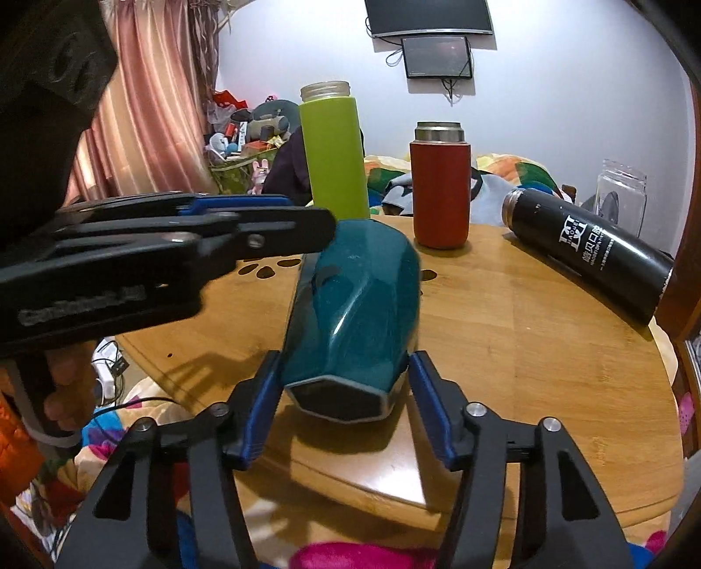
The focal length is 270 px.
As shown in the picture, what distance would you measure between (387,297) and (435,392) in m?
0.043

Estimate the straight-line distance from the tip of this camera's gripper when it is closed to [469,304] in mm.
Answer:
113

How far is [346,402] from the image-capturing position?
0.327 ft

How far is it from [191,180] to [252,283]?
6.070 feet

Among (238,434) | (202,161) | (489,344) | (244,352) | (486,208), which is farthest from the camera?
(202,161)

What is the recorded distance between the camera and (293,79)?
149.4cm

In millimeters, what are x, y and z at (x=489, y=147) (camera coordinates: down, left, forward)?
(-887, -894, 1331)

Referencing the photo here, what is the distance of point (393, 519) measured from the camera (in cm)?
8.3

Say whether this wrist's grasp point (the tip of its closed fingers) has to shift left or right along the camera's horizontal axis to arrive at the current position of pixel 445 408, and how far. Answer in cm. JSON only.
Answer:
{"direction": "right", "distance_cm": 3.2}

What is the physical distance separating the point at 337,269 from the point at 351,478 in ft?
0.308

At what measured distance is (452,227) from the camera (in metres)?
0.246

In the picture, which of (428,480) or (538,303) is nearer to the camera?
(428,480)

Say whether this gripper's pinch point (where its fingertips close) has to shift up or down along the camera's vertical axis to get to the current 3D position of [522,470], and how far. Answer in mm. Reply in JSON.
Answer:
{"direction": "down", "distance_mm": 23}

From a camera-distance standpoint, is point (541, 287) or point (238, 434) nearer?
point (238, 434)

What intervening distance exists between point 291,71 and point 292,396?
214.6cm

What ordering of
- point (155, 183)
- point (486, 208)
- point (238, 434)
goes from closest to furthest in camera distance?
point (238, 434)
point (486, 208)
point (155, 183)

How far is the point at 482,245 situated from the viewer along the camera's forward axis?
0.265m

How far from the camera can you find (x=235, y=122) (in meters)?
1.659

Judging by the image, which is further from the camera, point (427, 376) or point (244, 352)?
point (244, 352)

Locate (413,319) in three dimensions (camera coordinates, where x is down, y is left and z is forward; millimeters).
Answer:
(13, -32, 124)

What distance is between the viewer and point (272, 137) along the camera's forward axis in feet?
5.245

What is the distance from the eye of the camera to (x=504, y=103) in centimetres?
110.0

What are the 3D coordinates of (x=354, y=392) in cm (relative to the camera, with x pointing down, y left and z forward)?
(3.7, -0.4, 9.5)

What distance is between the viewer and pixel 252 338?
187mm

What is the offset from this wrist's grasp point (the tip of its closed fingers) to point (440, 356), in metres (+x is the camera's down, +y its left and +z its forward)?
(0.003, -0.056, 0.023)

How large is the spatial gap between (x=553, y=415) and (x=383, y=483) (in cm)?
9.8

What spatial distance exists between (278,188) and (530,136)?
4.888 ft
